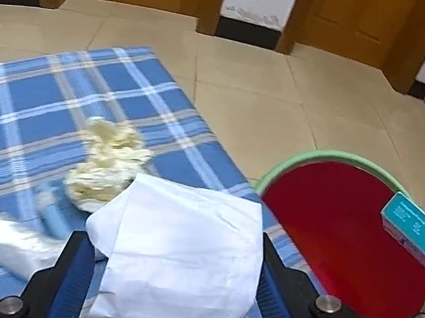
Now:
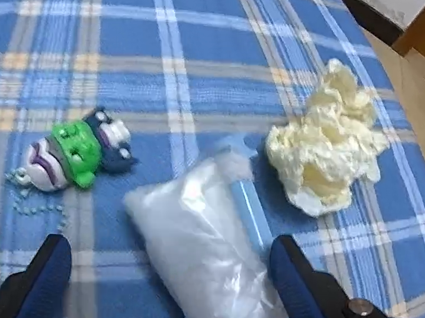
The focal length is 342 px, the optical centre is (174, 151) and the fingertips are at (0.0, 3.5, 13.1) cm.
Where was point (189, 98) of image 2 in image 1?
[25, 168]
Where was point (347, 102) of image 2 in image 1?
[114, 138]
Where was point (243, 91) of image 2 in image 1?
[59, 153]
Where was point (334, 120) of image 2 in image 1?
[96, 154]
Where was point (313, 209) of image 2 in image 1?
[96, 209]
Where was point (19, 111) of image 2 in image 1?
out of view
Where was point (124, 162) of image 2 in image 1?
out of view
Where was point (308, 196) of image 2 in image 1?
[92, 202]
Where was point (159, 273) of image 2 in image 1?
[9, 270]
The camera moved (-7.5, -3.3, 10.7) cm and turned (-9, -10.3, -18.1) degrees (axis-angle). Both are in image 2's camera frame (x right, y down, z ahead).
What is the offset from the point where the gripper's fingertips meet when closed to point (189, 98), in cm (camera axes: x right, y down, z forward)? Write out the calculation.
In image 1: (25, 168)
Lens distortion: too large to triangulate
Depth by eye ≈ 17.4 cm
Right of the camera = (x - centre x) × depth / focal length = (189 - 174) × 17.4 / 342 = 0.8 cm
Down from the camera = (y - centre y) × depth / focal length = (98 - 151) × 17.4 / 342 = -2.7 cm
From the fingertips = (right, down, depth) - fingertips = (0.8, -2.7, 17.4) - (0.0, 3.5, 13.1) = (0.8, -6.2, 4.3) cm
Is that point where the fingertips would close? no
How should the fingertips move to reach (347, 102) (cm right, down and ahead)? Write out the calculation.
In image 1: (114, 138)
Lens distortion: too large to triangulate
Depth by eye ≈ 15.3 cm
Right of the camera ≈ 8.6 cm
Down from the camera ≈ -2.4 cm
From the fingertips = (right, down, depth) - fingertips = (8.6, -2.4, 15.3) - (0.0, 3.5, 13.1) = (8.6, -5.9, 2.2) cm
Is that point where the fingertips would close? no
